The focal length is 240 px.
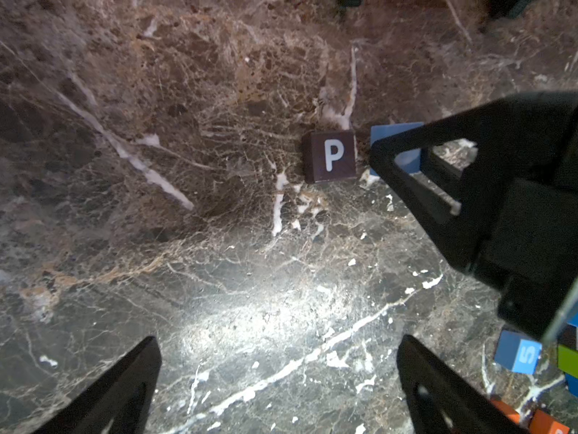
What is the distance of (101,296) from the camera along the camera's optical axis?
13.1cm

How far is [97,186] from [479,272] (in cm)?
17.9

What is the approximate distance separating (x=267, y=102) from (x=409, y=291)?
17.4cm

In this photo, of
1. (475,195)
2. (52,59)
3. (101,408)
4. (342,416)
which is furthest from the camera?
(342,416)

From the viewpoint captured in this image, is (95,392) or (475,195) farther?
(475,195)

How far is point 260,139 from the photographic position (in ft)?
0.49

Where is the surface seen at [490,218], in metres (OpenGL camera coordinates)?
(0.070, -0.001, -0.089)

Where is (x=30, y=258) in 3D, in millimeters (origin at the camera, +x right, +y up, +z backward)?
(-133, -20, -119)

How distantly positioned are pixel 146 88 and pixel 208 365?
6.25 inches

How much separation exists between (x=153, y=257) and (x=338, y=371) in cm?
15.3

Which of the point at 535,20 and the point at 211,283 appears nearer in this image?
the point at 211,283

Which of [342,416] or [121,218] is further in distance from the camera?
[342,416]

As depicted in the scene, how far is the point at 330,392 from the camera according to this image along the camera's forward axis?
18.8cm

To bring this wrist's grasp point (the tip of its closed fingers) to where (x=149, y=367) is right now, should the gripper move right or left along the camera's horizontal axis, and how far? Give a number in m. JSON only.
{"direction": "left", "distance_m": 0.047}

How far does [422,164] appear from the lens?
0.508 ft

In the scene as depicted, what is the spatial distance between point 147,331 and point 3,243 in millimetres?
82

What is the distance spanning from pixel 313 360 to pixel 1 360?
0.18 metres

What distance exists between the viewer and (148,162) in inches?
5.19

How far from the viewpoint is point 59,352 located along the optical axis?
0.13 metres

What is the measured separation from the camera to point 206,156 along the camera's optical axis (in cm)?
14.1

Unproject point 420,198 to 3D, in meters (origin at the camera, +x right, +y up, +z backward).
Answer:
(0.063, 0.009, -0.120)

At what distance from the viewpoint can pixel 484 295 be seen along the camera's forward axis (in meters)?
0.23

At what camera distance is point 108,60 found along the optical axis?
120mm

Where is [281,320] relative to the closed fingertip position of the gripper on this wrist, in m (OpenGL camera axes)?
(-0.001, -0.018, -0.073)

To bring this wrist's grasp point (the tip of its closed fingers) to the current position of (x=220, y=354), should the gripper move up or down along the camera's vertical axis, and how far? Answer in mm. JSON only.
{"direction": "down", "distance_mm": 35}

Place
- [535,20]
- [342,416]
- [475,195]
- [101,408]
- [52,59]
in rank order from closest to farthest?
[101,408] → [475,195] → [52,59] → [342,416] → [535,20]

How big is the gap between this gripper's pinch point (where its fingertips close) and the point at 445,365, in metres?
0.06
